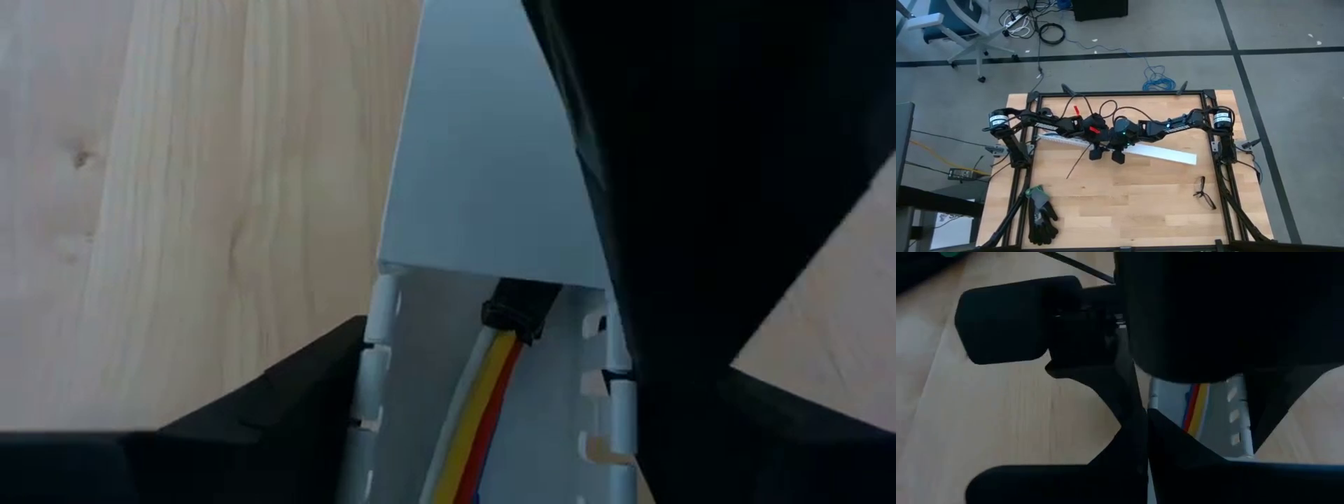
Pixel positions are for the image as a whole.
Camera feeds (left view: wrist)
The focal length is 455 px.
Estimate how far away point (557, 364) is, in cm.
12.1
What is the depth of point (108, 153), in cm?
14.6
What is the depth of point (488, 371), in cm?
11.0
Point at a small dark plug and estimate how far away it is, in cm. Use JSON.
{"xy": [516, 308], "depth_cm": 11.2}
